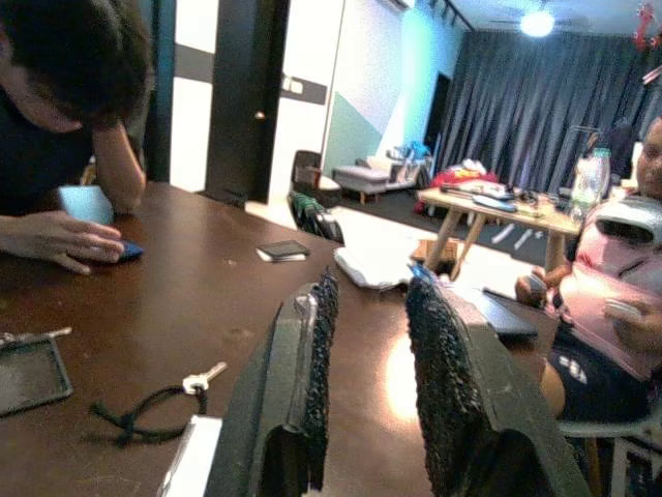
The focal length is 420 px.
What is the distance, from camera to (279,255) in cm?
73.2

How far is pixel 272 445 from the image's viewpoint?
66 millimetres

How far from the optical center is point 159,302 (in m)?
0.519

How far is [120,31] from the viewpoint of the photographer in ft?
1.634

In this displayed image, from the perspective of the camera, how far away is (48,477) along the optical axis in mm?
277

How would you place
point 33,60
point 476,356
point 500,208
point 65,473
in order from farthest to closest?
point 500,208
point 33,60
point 65,473
point 476,356

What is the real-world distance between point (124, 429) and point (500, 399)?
333 millimetres

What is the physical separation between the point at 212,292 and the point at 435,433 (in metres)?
0.517

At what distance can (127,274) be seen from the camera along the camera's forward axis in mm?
580

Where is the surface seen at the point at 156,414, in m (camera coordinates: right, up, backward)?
(-0.143, -0.139, -0.340)

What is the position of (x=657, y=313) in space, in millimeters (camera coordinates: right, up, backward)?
(667, -141, -852)

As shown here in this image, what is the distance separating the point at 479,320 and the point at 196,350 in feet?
1.316

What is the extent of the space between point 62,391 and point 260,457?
369 millimetres

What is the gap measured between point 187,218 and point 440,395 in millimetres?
846

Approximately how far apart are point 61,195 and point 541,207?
1541mm

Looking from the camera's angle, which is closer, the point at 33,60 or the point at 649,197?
the point at 33,60

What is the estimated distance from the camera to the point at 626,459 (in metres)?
1.060

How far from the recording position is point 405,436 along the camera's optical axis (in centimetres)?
35.4

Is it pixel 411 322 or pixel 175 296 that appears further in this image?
pixel 175 296

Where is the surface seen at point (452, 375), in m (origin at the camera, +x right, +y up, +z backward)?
(0.021, -0.023, -0.074)

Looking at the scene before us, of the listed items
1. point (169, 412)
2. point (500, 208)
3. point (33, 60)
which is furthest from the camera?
point (500, 208)

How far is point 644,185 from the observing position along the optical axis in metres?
0.903

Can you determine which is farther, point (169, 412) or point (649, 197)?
point (649, 197)
